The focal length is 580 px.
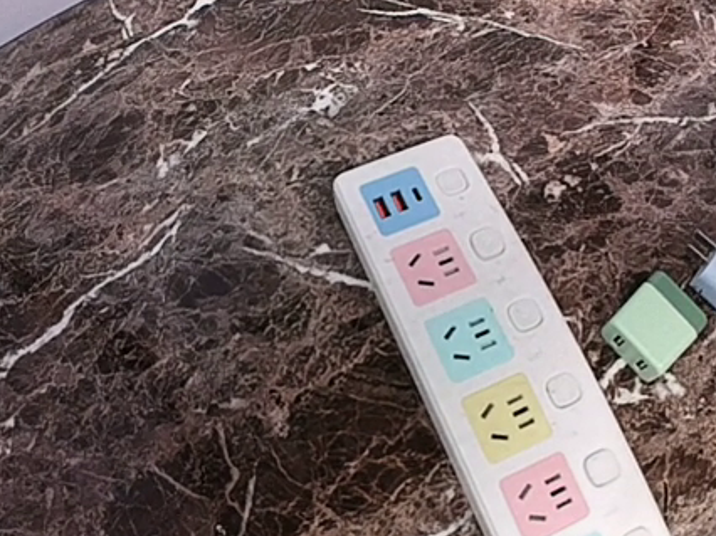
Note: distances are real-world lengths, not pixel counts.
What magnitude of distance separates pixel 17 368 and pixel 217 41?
276 millimetres

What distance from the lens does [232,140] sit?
37.1cm

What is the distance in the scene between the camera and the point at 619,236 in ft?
1.052

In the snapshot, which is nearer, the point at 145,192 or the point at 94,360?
the point at 94,360

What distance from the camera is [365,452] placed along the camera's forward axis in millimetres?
283

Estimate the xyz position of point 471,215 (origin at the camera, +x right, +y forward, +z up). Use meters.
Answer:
(0.059, 0.299, 0.028)

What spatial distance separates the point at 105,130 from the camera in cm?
38.8

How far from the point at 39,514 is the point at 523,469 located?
26.8 centimetres

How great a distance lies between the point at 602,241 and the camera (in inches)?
12.61

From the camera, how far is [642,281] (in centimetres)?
30.8

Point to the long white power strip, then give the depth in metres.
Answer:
(501, 380), 0.262 metres

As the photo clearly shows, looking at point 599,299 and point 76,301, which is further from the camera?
point 76,301

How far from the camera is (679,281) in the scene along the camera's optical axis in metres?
0.306

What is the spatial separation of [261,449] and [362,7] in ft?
1.070

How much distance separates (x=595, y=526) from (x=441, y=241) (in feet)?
0.526

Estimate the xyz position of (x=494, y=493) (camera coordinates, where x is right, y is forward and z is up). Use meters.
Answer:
(0.061, 0.241, -0.101)

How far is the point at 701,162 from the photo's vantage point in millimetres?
339
